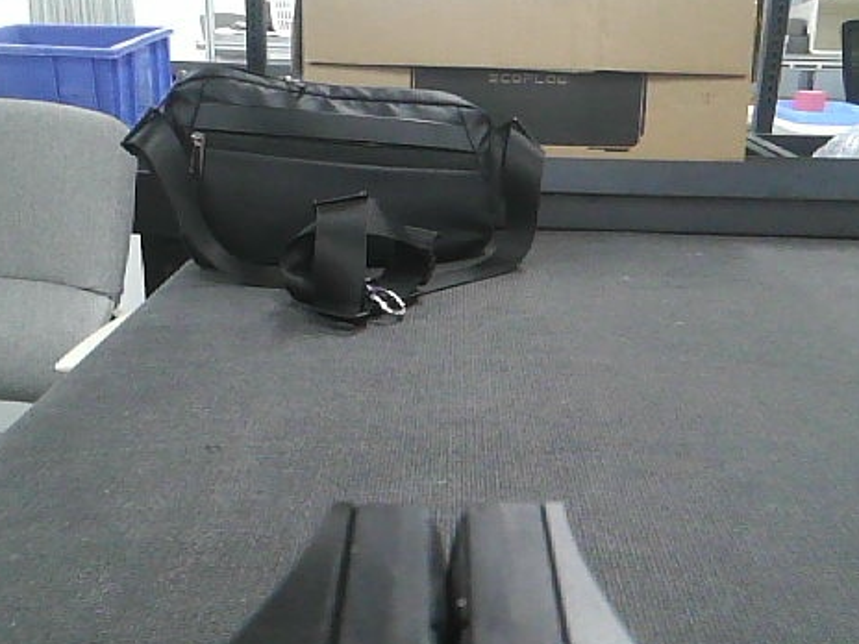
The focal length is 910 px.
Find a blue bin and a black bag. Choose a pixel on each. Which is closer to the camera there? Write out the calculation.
Blue bin: pixel (112, 71), depth ≈ 142.2 cm
Black bag: pixel (363, 213), depth ≈ 68.1 cm
Depths: 68.1 < 142.2
Closer to the camera: black bag
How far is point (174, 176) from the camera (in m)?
0.765
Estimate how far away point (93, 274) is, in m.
1.175
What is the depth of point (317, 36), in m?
0.912
